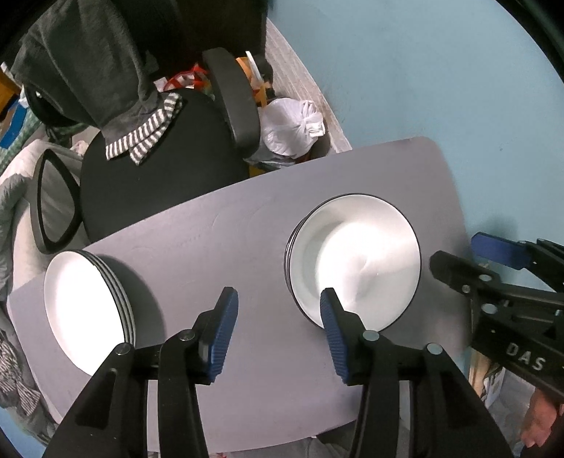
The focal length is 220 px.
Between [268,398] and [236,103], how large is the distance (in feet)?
1.449

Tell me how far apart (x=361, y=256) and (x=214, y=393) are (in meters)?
0.253

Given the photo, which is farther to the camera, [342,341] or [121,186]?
[121,186]

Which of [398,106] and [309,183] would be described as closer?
[309,183]

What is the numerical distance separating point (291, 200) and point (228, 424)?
0.324m

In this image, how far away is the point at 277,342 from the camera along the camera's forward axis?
24.0 cm

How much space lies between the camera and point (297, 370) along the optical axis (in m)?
0.238

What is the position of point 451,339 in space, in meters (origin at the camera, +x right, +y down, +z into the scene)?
(0.285, 0.180, 0.258)

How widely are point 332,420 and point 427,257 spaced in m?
0.276

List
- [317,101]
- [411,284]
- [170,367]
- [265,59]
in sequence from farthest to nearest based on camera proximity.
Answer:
[265,59] → [317,101] → [411,284] → [170,367]

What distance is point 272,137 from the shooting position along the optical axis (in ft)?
2.116

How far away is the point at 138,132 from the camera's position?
442 millimetres

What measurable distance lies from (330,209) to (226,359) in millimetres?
211

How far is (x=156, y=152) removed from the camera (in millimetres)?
465

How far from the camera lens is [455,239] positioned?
272mm

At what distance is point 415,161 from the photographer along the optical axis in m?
0.275

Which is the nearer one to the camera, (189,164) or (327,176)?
(327,176)

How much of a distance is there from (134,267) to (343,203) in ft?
0.819

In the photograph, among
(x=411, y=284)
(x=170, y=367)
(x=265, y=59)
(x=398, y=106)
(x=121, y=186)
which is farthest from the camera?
(x=265, y=59)

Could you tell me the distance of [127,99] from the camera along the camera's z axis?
15.61 inches

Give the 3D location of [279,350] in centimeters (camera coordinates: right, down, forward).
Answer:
(-0.2, 14.5, 23.9)

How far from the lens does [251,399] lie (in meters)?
0.229

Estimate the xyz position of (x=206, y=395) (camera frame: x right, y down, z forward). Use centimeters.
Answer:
(-10.0, 22.0, 22.4)
